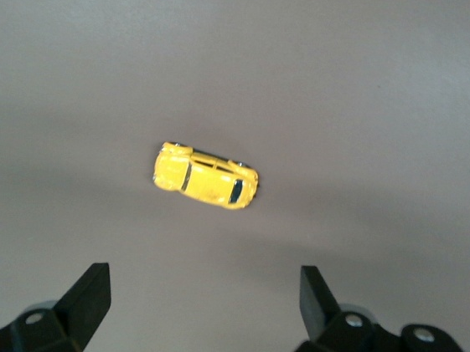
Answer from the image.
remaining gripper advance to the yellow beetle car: 16 centimeters
